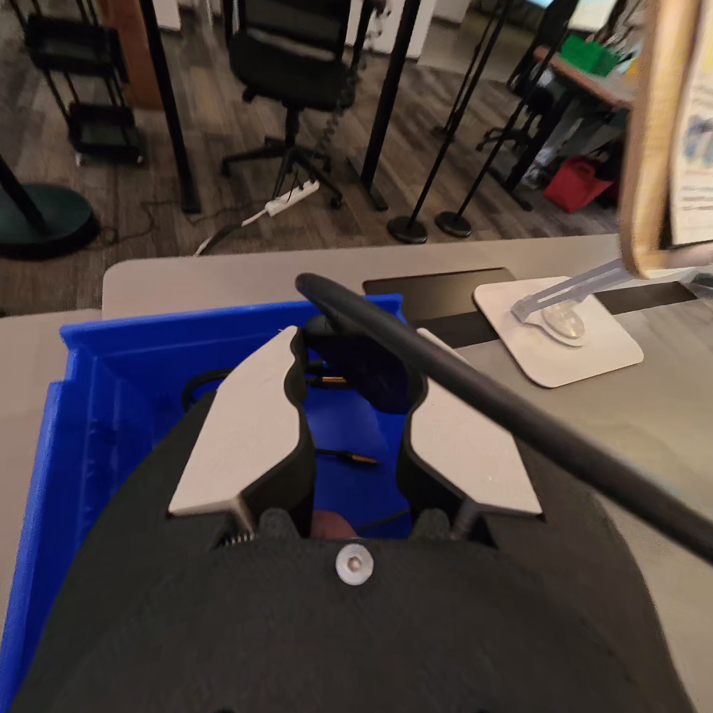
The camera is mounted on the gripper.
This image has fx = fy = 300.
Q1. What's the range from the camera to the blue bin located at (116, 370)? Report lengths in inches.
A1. 7.6in

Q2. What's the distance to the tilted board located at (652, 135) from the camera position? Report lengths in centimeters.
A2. 19.0cm

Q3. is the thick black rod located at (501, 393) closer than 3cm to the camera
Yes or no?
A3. No

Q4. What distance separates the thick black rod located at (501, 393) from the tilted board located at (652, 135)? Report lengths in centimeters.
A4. 25.4cm

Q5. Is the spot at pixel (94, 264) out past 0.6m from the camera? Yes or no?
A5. Yes

